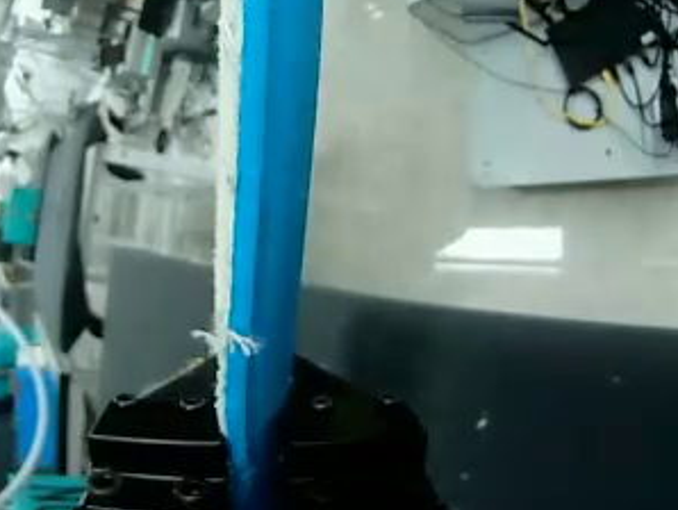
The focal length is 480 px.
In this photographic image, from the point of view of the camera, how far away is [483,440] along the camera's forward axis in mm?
202

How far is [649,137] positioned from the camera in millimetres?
685

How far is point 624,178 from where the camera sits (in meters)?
0.737

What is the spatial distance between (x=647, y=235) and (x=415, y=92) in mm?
727

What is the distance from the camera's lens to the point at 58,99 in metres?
3.450

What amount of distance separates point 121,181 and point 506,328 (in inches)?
57.88

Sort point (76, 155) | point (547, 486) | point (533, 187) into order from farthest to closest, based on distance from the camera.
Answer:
point (76, 155) > point (533, 187) > point (547, 486)

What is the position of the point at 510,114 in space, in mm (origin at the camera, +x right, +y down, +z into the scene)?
(361, -272, 919)

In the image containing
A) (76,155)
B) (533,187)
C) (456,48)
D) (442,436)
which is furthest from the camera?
(76,155)

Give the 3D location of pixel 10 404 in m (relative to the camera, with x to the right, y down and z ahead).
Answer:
(-1.303, 0.676, 1.584)

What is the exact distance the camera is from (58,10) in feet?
9.331

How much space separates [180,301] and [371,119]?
3.335 feet

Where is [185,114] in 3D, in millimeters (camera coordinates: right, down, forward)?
(-841, -769, 2485)

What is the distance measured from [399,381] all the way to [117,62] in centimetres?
348.2

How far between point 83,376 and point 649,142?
154.5cm

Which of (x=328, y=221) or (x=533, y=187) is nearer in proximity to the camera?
(x=533, y=187)

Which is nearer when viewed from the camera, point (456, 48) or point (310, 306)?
point (310, 306)

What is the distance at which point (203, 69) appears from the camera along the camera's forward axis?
2.276 meters

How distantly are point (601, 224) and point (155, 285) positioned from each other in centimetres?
77.1

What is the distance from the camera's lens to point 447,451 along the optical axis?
21.6 cm

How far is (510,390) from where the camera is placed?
0.644ft

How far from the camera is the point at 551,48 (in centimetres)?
81.5

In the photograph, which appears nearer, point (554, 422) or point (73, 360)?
point (554, 422)
